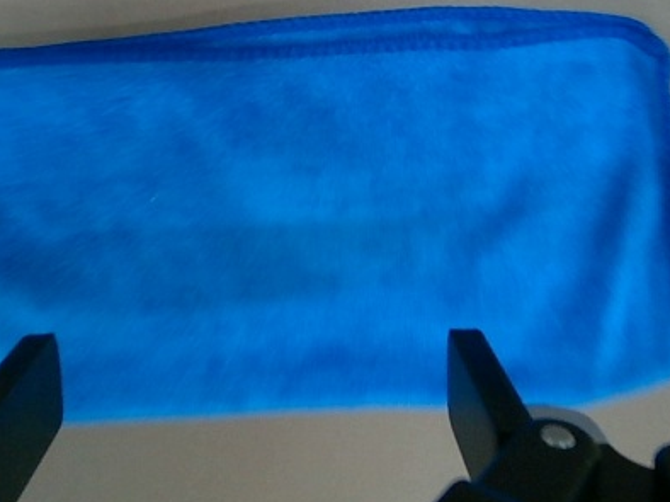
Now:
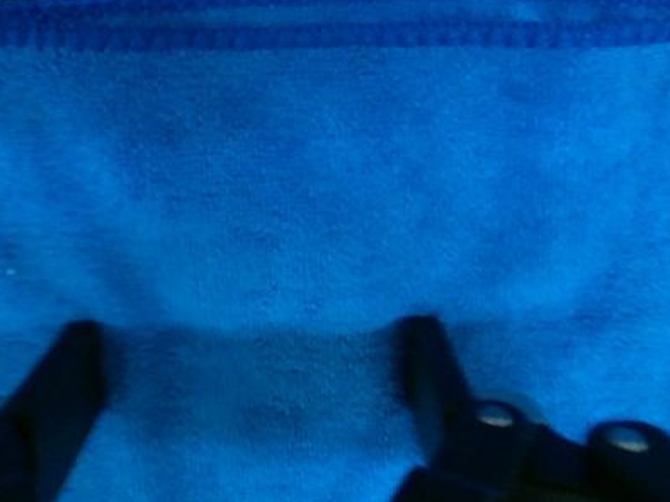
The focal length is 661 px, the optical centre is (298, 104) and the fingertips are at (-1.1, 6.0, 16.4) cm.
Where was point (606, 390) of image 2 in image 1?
[523, 252]
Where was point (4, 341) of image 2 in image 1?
[150, 239]
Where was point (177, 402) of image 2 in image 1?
[260, 270]
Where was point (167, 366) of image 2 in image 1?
[253, 249]
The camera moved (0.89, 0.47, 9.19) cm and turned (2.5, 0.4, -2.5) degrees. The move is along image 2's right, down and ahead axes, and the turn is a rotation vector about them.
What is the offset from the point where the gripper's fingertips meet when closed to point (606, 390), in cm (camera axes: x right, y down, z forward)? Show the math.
Match in image 1: (523, 252)
Lens distortion: small
With the camera's turn undone = (523, 252) rotated by (-2.5, -0.4, 2.5) degrees = (513, 292)
Shift in y = 292 - 390 = -98 px
Pixels from centre = 292 - 104 = 188 px
Depth = (focal length * move down - pixels from centre * move ahead) / shift = (661 * 0.47 - 188 * 9.19) / (-98) = (310.67 - 1727.72) / (-98) = -1417.05 / (-98) = 14.5 cm
Right of the camera = (x - centre x) * depth / focal length = (606 - 298) * 14.5 / 661 = 6.8 cm
Down from the camera = (y - centre y) * depth / focal length = (390 - 104) * 14.5 / 661 = 6.3 cm
Offset = (right, down, depth) - fingertips = (6.8, 6.3, 14.5) - (-1.1, 6.0, 16.4) = (7.9, 0.3, -1.9) cm
Between the fingers? no
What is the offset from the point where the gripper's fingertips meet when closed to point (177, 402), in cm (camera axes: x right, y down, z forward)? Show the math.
Match in image 1: (260, 270)
Lens distortion: small
With the camera's turn undone = (260, 270) rotated by (-2.5, -0.4, 2.5) degrees = (247, 299)
Shift in y = 299 - 402 = -103 px
Pixels from centre = 299 - 104 = 195 px
Depth = (focal length * move down - pixels from centre * move ahead) / shift = (661 * 0.47 - 195 * 9.19) / (-103) = (310.67 - 1792.05) / (-103) = -1481.38 / (-103) = 14.4 cm
Right of the camera = (x - centre x) * depth / focal length = (177 - 298) * 14.4 / 661 = -2.6 cm
Down from the camera = (y - centre y) * depth / focal length = (402 - 104) * 14.4 / 661 = 6.5 cm
Offset = (right, down, depth) - fingertips = (-2.6, 6.5, 14.4) - (-1.1, 6.0, 16.4) = (-1.5, 0.5, -2.0) cm
Between the fingers? yes
